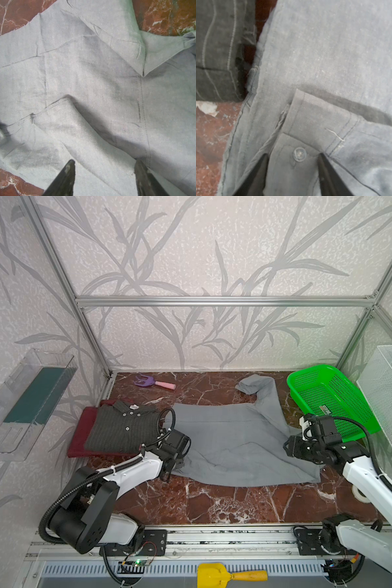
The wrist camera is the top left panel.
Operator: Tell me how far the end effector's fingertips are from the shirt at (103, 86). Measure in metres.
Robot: 0.126 m away.
